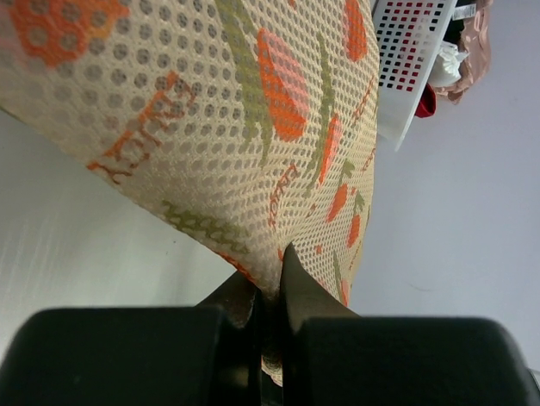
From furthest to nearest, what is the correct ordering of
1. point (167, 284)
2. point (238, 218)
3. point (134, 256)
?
1. point (167, 284)
2. point (134, 256)
3. point (238, 218)

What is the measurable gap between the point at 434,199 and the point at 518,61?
30.0 centimetres

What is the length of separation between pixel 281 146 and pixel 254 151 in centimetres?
1.4

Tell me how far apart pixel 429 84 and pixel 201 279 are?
453 mm

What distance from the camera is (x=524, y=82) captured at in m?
0.63

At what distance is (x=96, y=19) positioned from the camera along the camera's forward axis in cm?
5.3

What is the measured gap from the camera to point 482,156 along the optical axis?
64.9 cm

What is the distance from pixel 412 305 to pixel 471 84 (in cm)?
43.4

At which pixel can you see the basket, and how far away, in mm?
(407, 74), 458 mm

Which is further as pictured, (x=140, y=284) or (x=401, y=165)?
(x=401, y=165)

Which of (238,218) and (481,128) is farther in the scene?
(481,128)

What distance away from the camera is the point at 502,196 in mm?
637

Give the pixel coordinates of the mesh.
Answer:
[252,126]

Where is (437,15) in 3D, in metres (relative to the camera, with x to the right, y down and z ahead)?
(0.223, -0.250, 0.443)

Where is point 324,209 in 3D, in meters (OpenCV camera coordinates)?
(0.025, 0.003, 0.156)

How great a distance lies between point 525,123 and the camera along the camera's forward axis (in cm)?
62.6

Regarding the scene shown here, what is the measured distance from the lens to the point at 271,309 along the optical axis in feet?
0.29

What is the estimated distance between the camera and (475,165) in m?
0.65

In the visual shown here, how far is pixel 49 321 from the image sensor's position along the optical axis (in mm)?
35
